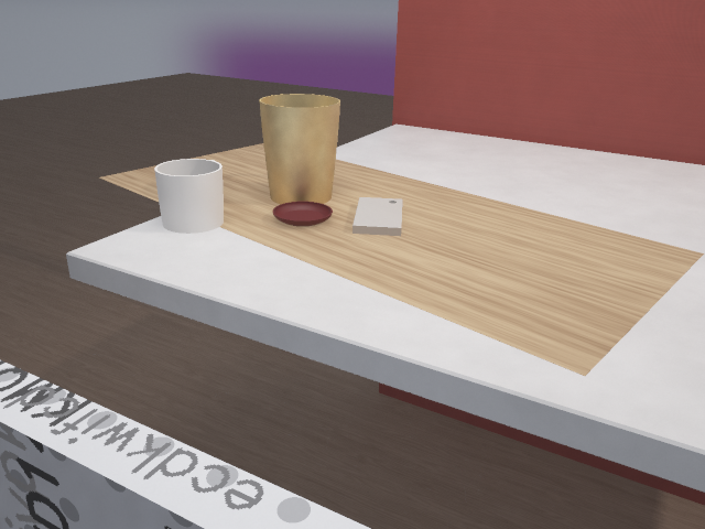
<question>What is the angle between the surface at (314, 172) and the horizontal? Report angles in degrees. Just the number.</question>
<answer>85</answer>
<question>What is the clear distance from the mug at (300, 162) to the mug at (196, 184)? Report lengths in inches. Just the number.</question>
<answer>2.1</answer>
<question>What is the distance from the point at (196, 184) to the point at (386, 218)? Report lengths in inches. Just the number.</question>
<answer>8.2</answer>
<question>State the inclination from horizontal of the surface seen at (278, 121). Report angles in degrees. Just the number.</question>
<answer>87</answer>
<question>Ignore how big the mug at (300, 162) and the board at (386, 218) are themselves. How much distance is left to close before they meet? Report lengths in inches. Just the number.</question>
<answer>1.5</answer>
